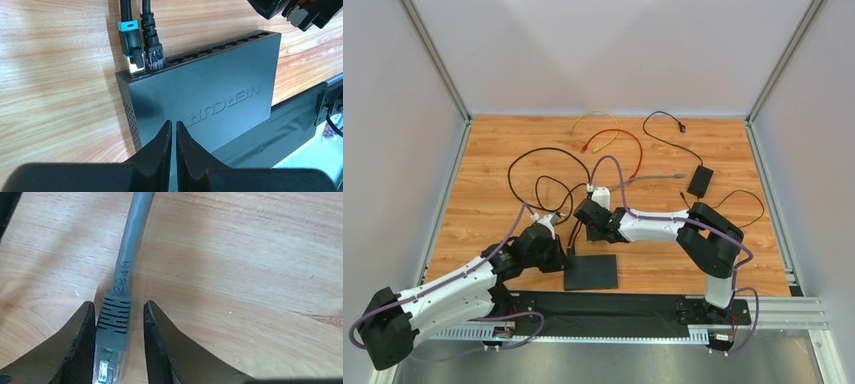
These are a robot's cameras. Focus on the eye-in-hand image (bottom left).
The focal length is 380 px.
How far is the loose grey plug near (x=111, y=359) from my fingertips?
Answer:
1.7 cm
